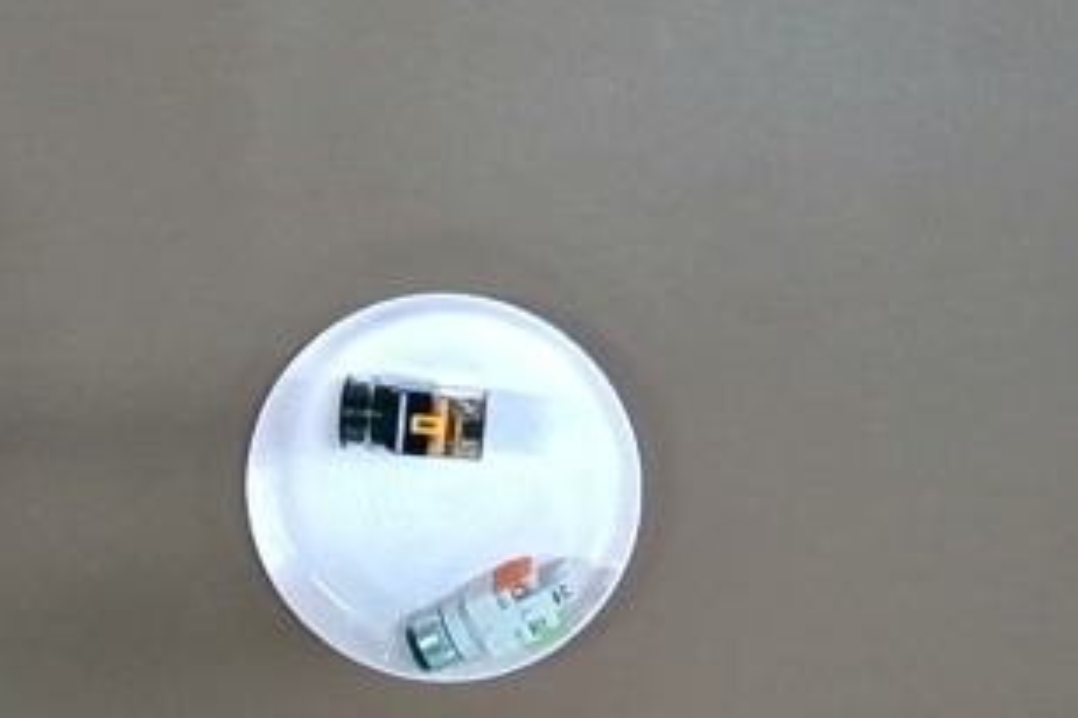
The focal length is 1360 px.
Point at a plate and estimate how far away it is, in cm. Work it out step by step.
Position in the image: (369, 534)
Edge pixels: (246, 488), (638, 488)
Size in the image = 638 - 246 = 392 px
Actual size ≈ 18.4 cm
Distance = focal length × actual size / size in the image = 1360 × 18.4 / 392 = 63.8 cm
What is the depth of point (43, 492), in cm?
65.5
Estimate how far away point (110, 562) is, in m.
0.659
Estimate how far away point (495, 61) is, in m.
0.622
